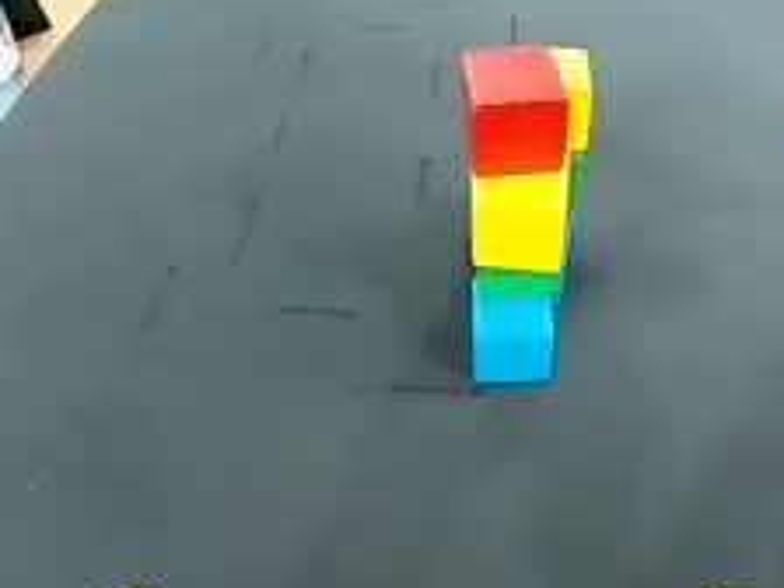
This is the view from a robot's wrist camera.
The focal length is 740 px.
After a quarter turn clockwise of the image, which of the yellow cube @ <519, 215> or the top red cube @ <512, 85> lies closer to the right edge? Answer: the top red cube
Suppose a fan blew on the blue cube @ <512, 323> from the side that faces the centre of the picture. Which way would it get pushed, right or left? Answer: right
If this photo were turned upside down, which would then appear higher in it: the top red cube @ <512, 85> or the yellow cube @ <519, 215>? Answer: the yellow cube
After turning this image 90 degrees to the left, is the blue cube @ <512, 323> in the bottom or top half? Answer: top
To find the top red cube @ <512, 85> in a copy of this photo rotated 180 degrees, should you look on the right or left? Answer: left
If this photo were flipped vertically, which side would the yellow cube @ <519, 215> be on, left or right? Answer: right
